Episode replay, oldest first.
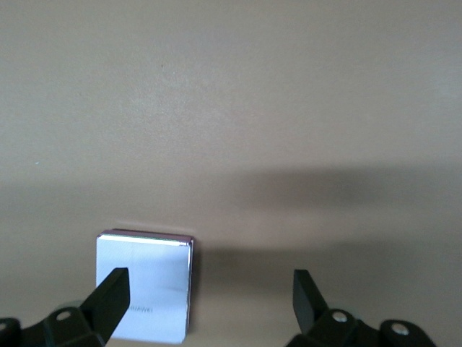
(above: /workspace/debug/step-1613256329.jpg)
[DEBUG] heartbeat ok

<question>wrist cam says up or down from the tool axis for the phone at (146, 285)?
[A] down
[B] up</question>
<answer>[A]</answer>
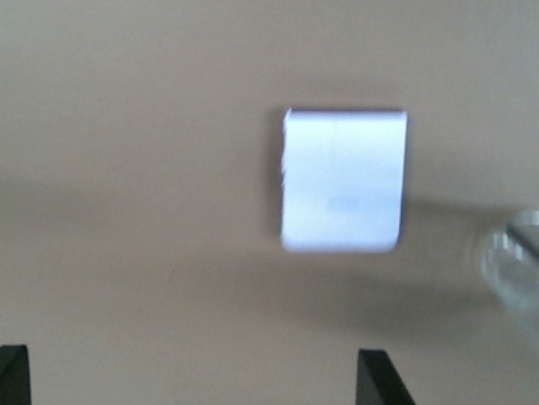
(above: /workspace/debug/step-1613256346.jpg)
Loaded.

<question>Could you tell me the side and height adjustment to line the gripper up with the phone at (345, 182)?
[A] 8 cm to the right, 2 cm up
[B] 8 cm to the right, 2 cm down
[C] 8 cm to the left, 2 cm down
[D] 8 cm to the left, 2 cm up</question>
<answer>[A]</answer>
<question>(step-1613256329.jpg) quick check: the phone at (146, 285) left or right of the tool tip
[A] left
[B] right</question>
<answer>[A]</answer>
